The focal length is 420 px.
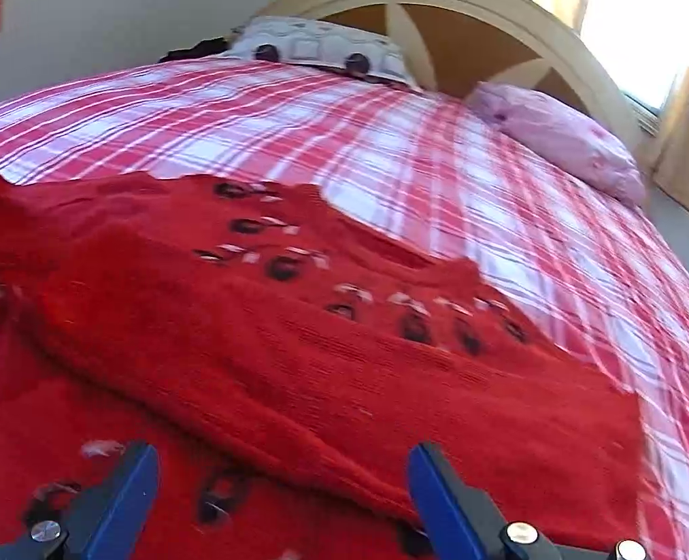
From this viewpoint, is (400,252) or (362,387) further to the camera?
(400,252)

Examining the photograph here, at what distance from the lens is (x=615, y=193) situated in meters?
1.08

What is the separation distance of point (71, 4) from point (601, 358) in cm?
191.3

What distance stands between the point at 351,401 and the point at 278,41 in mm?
1239

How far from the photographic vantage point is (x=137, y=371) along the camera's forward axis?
0.17m

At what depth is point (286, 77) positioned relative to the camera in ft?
3.14

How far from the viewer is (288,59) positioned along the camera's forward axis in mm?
1137

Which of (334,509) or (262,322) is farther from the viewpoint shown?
(262,322)

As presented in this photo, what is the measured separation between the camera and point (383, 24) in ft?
4.75

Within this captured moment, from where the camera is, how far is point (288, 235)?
1.007 ft

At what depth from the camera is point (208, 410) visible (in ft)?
0.53

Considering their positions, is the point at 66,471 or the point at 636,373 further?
the point at 636,373

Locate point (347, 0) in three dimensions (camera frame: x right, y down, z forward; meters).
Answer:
(0.060, -1.144, 1.429)

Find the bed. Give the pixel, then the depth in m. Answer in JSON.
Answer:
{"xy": [583, 249], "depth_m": 0.536}

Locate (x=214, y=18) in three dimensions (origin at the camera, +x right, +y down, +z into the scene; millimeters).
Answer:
(-540, -1247, 1607)

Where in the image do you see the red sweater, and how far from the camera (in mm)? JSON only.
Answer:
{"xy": [277, 344], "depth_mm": 208}

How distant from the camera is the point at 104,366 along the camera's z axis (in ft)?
0.53

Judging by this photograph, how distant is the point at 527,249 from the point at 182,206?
36.7 cm

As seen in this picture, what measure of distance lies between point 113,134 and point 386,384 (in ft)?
1.40
